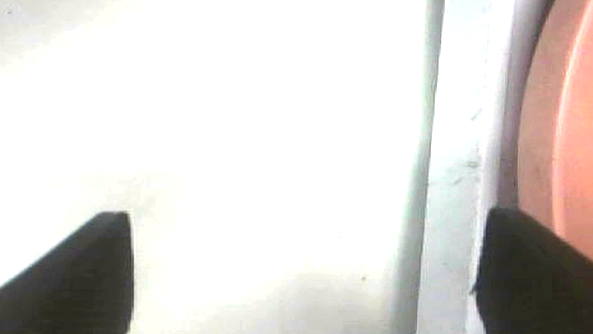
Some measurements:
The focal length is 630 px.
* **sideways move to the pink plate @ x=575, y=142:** Right: 3.4 inches
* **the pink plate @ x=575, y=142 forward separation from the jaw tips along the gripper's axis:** 3.1 inches
